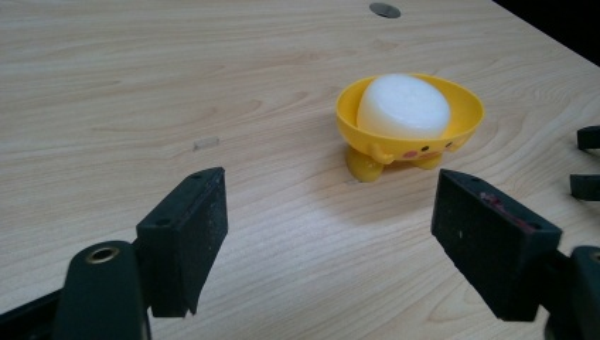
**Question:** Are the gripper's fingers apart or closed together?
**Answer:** Apart

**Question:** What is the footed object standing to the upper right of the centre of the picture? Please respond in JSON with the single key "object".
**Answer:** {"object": "yellow bowl"}

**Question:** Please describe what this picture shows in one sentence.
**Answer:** A smooth white rounded object rests in a small yellow footed bowl with a face on it, on a light wood-grain surface in front of two black gripper fingers.

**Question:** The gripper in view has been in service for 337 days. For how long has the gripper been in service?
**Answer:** 337 days

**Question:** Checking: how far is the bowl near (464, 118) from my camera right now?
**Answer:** Approximately 25.1 cm.

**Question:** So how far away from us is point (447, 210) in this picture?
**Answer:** Point (447, 210) sits about 9.1 cm away.

